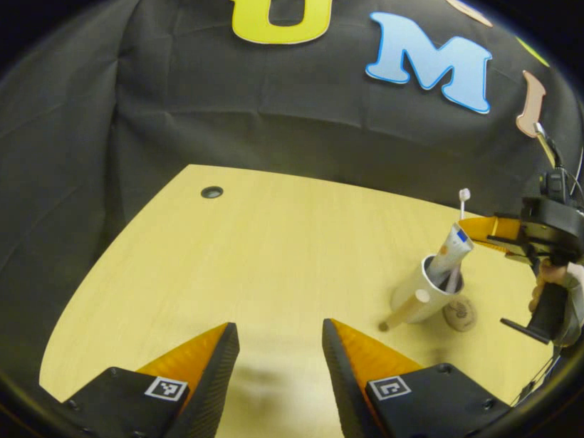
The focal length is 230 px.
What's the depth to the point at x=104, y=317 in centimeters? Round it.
About 23 centimeters
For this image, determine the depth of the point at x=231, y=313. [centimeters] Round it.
About 29 centimeters
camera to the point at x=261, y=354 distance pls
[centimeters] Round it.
About 25 centimeters
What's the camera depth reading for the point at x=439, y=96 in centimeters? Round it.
About 48 centimeters
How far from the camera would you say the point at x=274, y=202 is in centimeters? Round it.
About 55 centimeters
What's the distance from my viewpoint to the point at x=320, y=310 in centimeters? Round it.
About 32 centimeters
